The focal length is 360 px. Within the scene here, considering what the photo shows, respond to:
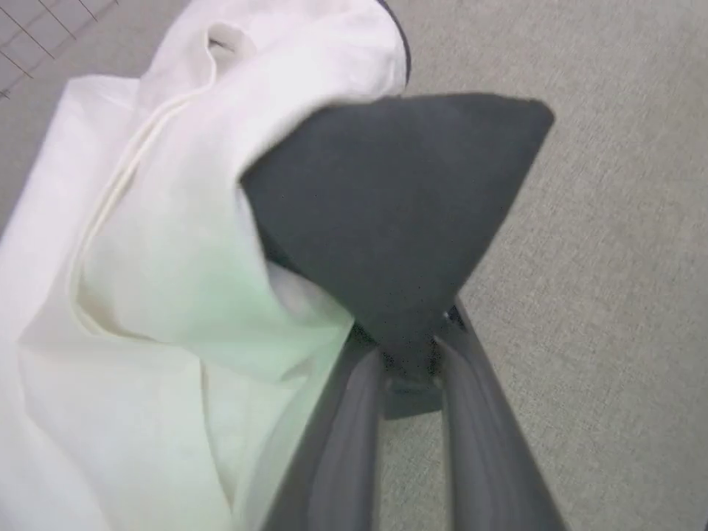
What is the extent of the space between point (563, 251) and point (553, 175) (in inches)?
1.74

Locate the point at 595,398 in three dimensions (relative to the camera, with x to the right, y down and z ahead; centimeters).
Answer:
(11.7, 6.6, 16.5)

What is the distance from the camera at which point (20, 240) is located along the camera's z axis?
0.585ft

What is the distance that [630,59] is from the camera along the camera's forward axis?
0.210 metres

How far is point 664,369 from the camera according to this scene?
169mm

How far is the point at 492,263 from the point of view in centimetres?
17.7

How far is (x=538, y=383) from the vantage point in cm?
16.6

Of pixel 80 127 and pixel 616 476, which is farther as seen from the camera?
pixel 80 127

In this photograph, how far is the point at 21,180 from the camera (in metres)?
0.214

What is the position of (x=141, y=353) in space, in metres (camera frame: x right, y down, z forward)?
(-0.086, 0.036, 0.158)

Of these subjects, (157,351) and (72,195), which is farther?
(72,195)

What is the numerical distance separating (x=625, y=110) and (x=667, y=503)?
21.8cm

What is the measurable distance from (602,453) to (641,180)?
151 mm

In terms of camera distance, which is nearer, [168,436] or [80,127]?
[168,436]

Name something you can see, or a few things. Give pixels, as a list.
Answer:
- black sleeve (391, 206)

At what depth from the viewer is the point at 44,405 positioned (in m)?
0.161

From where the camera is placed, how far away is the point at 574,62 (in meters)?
0.208

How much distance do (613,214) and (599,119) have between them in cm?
6.2
